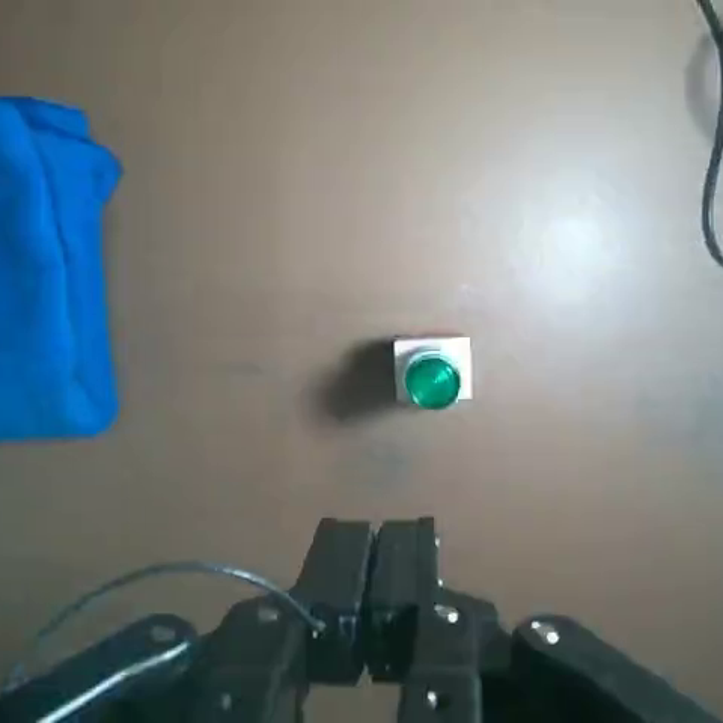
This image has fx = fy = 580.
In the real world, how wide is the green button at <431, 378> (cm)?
2.4 cm.
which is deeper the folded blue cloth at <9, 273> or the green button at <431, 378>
The folded blue cloth.
